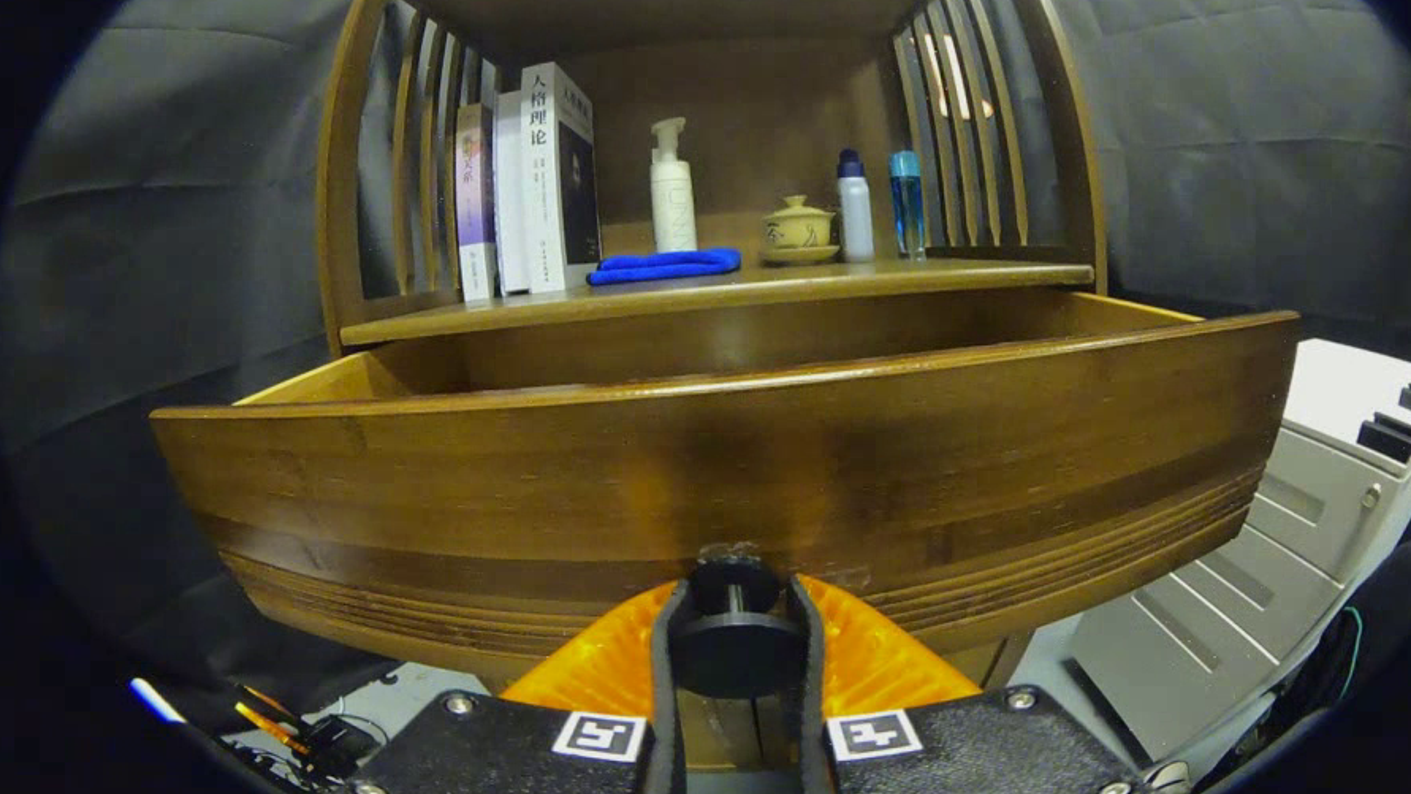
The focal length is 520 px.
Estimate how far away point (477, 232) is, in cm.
45.7
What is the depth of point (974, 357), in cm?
12.7
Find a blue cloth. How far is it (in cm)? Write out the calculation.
Pixel: (621, 270)
Edges: (592, 272), (740, 257)
Size in the image = √((740 − 592)² + (272 − 257)²) = 149 px
Physical size ≈ 14.5 cm
Distance from the camera = focal length × physical size ÷ size in the image = 520 × 14.5 ÷ 149 = 50.6 cm
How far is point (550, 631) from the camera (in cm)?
13.7
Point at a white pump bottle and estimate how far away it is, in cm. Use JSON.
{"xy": [670, 171], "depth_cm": 50.2}
